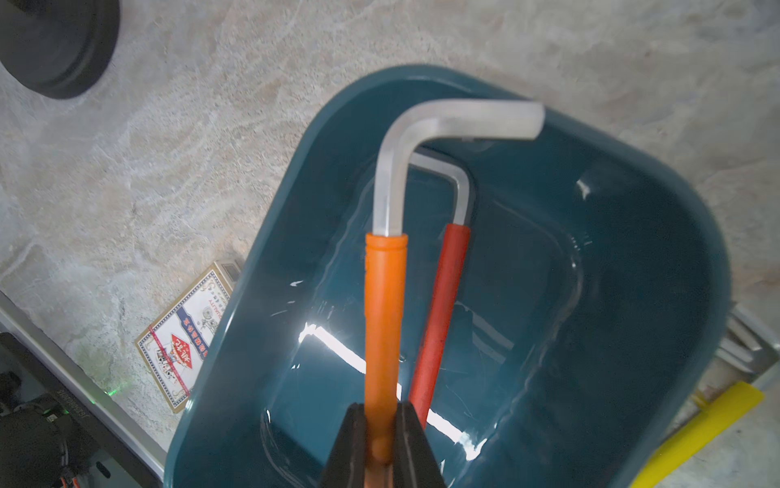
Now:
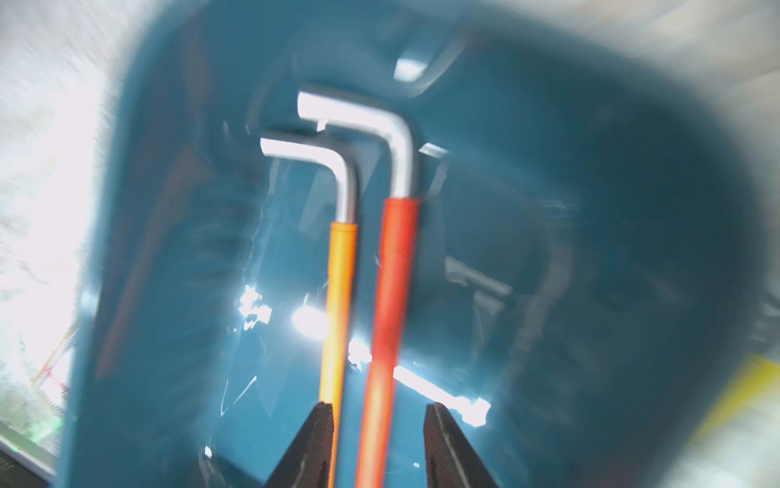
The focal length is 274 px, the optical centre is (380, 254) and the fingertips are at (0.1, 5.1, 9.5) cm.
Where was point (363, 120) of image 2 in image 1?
[440, 169]
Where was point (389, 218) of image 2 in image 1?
[449, 238]
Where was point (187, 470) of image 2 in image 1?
[252, 427]
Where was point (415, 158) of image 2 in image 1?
[471, 198]
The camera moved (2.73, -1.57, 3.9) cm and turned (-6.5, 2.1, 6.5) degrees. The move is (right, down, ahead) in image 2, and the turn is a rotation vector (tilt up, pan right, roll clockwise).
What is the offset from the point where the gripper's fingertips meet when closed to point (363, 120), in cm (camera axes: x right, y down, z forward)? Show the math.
In image 1: (440, 169)
Lens distortion: small
Without the rotation = (440, 169) rotated by (6.5, -2.1, -6.5) degrees = (420, 128)
Shift in x = 420 - 363 = 57 px
Pixels from centre = 420 - 380 = 40 px
Depth = (focal length · move right - pixels from centre · move ahead) / shift = (274 · 2.73 - 40 · 3.9) / 57 = (748.02 - 156) / 57 = 592.02 / 57 = 10.4 cm
Right of the camera ≈ -0.6 cm
Down from the camera ≈ -4.7 cm
From the fingertips = (right, down, depth) - fingertips = (-0.6, -4.7, 10.4) - (0.1, 5.1, 9.5) = (-0.7, -9.8, 0.9) cm
Between the fingers? no
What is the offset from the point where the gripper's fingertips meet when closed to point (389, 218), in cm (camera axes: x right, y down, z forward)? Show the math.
In image 1: (449, 238)
Lens distortion: small
Without the rotation = (449, 238) rotated by (6.5, -2.1, -6.5) degrees = (435, 200)
Shift in x = 435 - 389 = 46 px
Pixels from centre = 435 - 380 = 55 px
Depth = (focal length · move right - pixels from centre · move ahead) / shift = (274 · 2.73 - 55 · 3.9) / 46 = (748.02 - 214.5) / 46 = 533.52 / 46 = 11.6 cm
Right of the camera = (x - centre x) · depth / focal length = (389 - 380) · 11.6 / 274 = 0.4 cm
Down from the camera = (y - centre y) · depth / focal length = (218 - 254) · 11.6 / 274 = -1.5 cm
From the fingertips = (right, down, depth) - fingertips = (0.4, -1.5, 11.6) - (0.1, 5.1, 9.5) = (0.3, -6.6, 2.1) cm
Between the fingers? no
